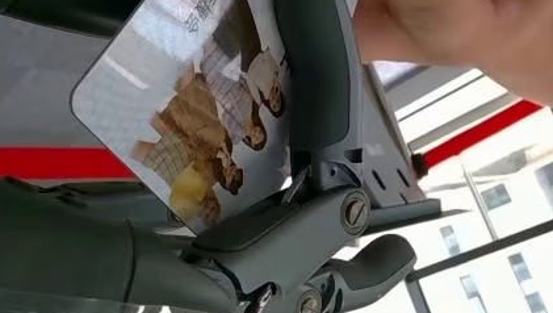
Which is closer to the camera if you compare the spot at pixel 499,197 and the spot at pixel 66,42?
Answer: Looks like the spot at pixel 66,42.
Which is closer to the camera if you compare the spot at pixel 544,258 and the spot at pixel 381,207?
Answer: Looks like the spot at pixel 381,207.
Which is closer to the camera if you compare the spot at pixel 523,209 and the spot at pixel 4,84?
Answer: Looks like the spot at pixel 4,84.
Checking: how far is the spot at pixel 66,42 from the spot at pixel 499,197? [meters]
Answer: That's roughly 2.70 metres.
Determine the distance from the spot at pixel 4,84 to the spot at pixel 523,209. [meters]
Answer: It comes to 2.86 metres.
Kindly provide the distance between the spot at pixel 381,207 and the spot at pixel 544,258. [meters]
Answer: 2.61 metres
